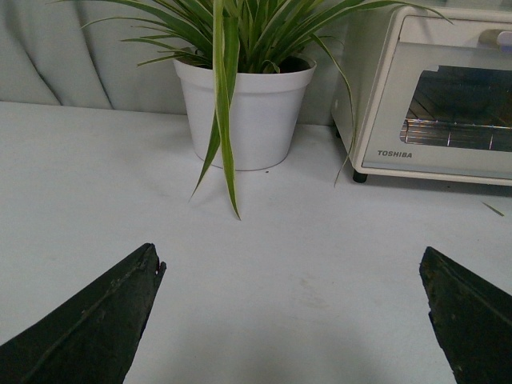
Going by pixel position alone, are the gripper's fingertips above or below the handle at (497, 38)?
below

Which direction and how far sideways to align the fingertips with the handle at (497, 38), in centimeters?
right by 20.3

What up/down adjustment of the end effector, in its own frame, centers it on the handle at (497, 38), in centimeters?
up by 4.8

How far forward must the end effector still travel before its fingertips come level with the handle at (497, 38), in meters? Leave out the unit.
0.233

